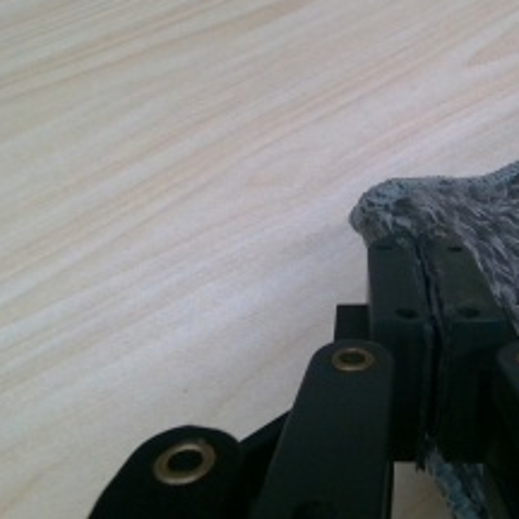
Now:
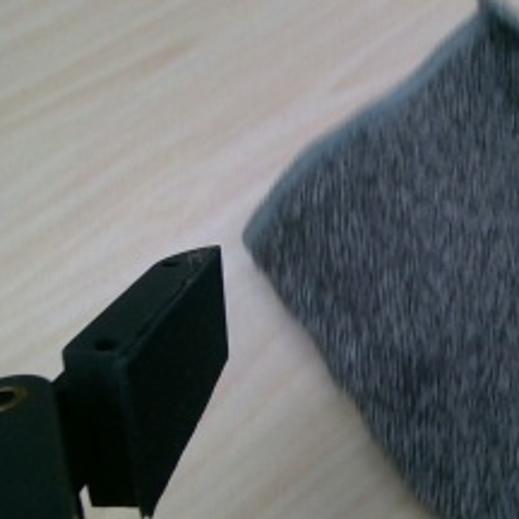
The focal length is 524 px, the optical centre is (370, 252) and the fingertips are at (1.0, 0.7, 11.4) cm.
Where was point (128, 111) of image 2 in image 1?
[230, 66]
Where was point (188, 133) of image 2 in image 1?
[300, 95]
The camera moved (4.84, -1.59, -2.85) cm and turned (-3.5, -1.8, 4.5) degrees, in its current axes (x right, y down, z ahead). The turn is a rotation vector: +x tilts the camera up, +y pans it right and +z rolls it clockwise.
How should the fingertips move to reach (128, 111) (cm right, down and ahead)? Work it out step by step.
Match in image 1: (230, 66)
Lens distortion: small
Without the rotation = (230, 66) rotated by (3.5, 1.8, -4.5) degrees = (229, 42)
Disparity in x = 229 − 128 = 101 px
Pixels from centre = 229 − 370 = -141 px
Depth = (focal length × move right − pixels from centre × move ahead) / disparity = (524 × 4.84 − (-141) × (-2.85)) / 101 = (2536.16 − 401.85) / 101 = 2134.31 / 101 = 21.1 cm
Right of the camera = (x − centre x) × depth / focal length = (128 − 370) × 21.1 / 524 = -9.7 cm
Down from the camera = (y − centre y) × depth / focal length = (111 − 252) × 21.1 / 524 = -5.7 cm
From the fingertips = (right, down, depth) − fingertips = (-9.7, -5.7, 21.1) − (1.0, 0.7, 11.4) = (-10.7, -6.4, 9.7) cm
Between the fingers? no
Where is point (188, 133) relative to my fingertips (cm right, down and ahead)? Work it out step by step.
Match in image 1: (300, 95)
Lens distortion: small
Without the rotation = (300, 95) rotated by (3.5, 1.8, -4.5) degrees = (302, 66)
Disparity in x = 302 − 188 = 114 px
Pixels from centre = 302 − 370 = -68 px
Depth = (focal length × move right − pixels from centre × move ahead) / disparity = (524 × 4.84 − (-68) × (-2.85)) / 114 = (2536.16 − 193.8) / 114 = 2342.36 / 114 = 20.5 cm
Right of the camera = (x − centre x) × depth / focal length = (188 − 370) × 20.5 / 524 = -7.1 cm
Down from the camera = (y − centre y) × depth / focal length = (133 − 252) × 20.5 / 524 = -4.7 cm
From the fingertips = (right, down, depth) − fingertips = (-7.1, -4.7, 20.5) − (1.0, 0.7, 11.4) = (-8.1, -5.4, 9.1) cm
Between the fingers? no
